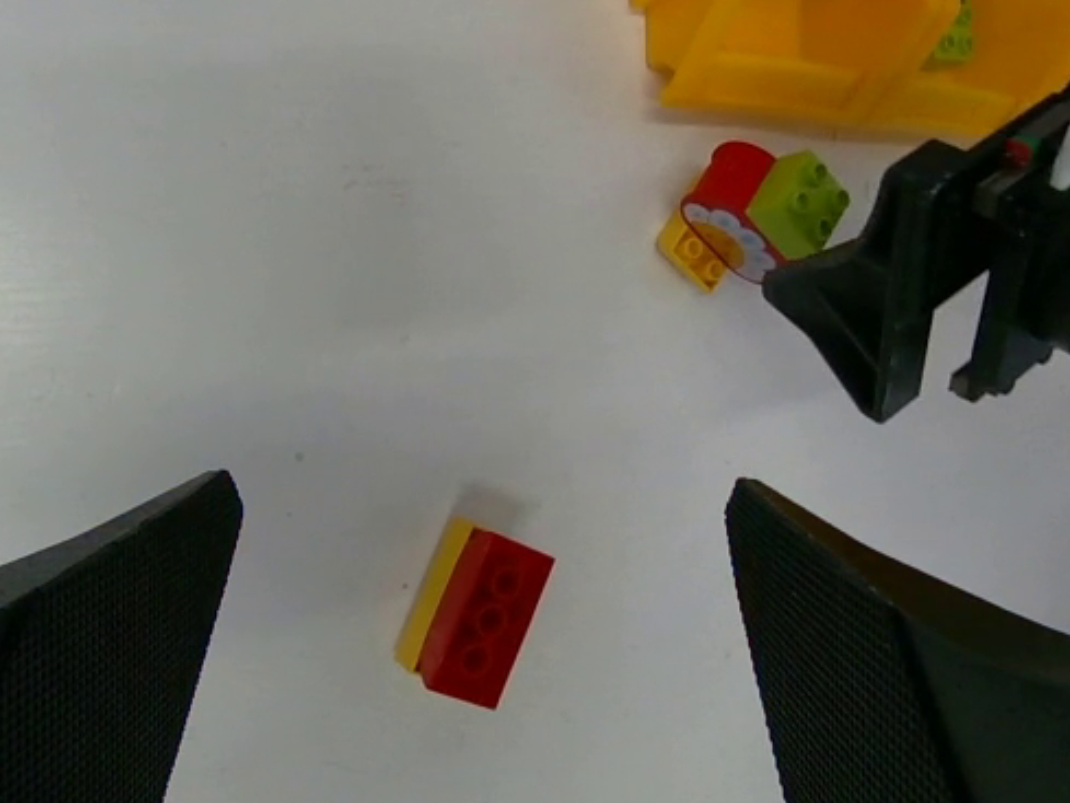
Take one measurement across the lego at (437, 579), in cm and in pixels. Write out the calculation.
Actual size ≈ 6.2 cm
Opposite edges: (402, 663), (463, 520)
Apparent size = √((463 − 402)² + (663 − 520)²) = 155 px
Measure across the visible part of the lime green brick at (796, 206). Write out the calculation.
Actual size ≈ 3.6 cm
Opposite edges: (767, 236), (830, 173)
Apparent size = √((830 − 767)² + (236 − 173)²) = 89 px
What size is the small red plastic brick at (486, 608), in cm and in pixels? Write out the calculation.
Actual size ≈ 6.2 cm
Opposite edges: (452, 693), (514, 541)
Apparent size = √((514 − 452)² + (693 − 541)²) = 164 px
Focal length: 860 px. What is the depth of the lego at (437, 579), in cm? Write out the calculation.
Depth = focal length × actual size / apparent size = 860 × 6.2 / 155 = 34.4 cm
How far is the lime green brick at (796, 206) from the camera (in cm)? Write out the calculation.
Depth = focal length × actual size / apparent size = 860 × 3.6 / 89 = 34.8 cm
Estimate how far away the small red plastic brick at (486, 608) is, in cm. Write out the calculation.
Depth = focal length × actual size / apparent size = 860 × 6.2 / 164 = 32.5 cm
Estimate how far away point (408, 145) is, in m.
0.353
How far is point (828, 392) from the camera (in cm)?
46.8
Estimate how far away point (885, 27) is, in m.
0.403
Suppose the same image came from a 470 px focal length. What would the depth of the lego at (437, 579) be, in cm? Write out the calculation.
Depth = focal length × actual size / apparent size = 470 × 6.2 / 155 = 18.8 cm
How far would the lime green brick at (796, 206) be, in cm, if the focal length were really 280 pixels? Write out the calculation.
Depth = focal length × actual size / apparent size = 280 × 3.6 / 89 = 11.3 cm
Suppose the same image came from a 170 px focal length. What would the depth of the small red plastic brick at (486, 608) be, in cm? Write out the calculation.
Depth = focal length × actual size / apparent size = 170 × 6.2 / 164 = 6.4 cm
